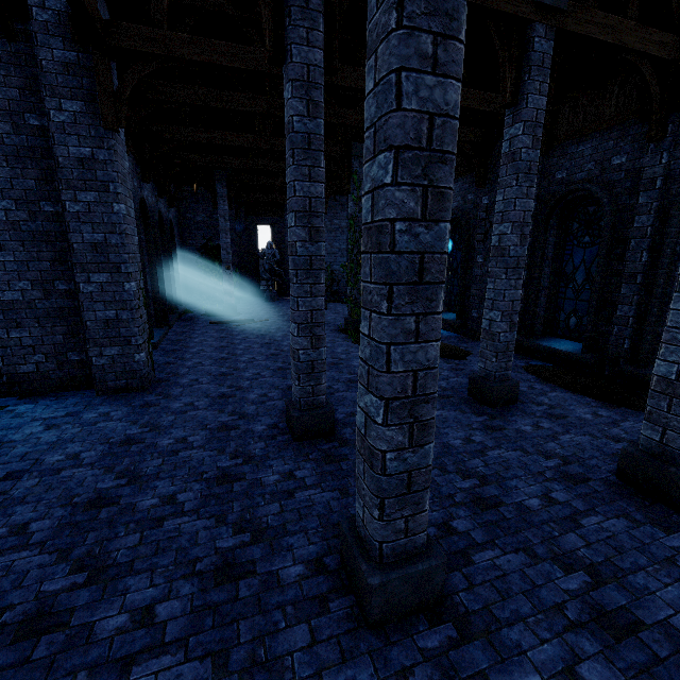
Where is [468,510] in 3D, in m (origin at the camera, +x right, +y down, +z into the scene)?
(1.53, 2.04, 4.07)

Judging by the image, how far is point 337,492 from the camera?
4.38m

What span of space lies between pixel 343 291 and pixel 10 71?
1988 centimetres

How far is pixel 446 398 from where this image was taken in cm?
732

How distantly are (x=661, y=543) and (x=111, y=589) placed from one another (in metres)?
5.52

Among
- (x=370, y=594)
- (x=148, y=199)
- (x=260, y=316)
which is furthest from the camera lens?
(x=260, y=316)

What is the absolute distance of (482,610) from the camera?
2914 mm

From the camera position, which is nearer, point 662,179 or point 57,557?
point 57,557

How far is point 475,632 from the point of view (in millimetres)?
2740

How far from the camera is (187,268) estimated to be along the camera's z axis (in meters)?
21.3

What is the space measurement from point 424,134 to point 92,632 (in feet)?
14.5

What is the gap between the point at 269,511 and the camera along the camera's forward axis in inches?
159

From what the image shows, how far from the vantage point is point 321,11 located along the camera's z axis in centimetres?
441

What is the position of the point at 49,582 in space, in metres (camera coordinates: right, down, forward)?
(-2.69, 2.25, 3.15)

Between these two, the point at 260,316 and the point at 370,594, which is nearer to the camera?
the point at 370,594

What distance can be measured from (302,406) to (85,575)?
124 inches

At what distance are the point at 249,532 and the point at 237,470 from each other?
122cm

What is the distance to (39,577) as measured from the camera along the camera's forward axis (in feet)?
10.5

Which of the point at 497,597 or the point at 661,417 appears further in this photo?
the point at 661,417

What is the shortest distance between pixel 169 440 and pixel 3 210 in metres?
5.67

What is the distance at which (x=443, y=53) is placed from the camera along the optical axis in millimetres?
1992

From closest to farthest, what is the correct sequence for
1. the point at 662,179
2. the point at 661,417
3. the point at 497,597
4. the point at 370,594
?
the point at 370,594, the point at 497,597, the point at 661,417, the point at 662,179

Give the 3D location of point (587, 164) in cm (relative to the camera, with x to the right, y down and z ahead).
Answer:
(610, -434, 840)
